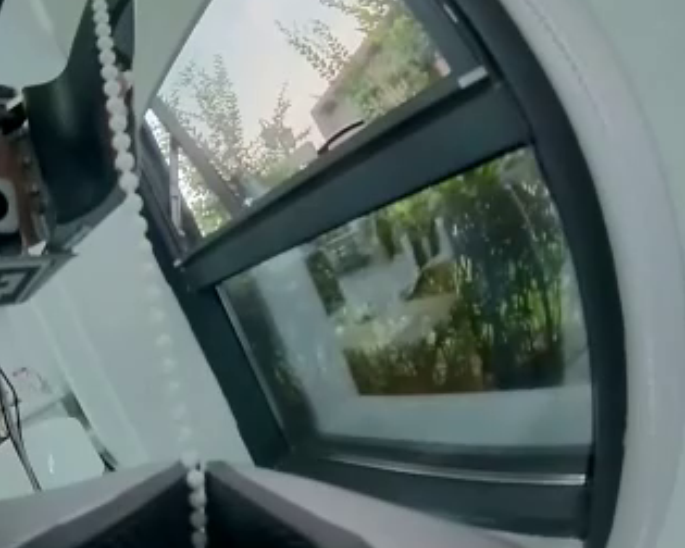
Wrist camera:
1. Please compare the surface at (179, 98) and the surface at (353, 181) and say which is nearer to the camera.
The surface at (353, 181).
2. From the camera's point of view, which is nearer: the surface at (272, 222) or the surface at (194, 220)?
The surface at (272, 222).
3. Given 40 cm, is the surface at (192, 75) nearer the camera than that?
No.
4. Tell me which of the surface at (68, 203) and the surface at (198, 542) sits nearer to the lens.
The surface at (198, 542).
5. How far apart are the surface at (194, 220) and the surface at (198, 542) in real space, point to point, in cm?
Roughly 83.0 cm.
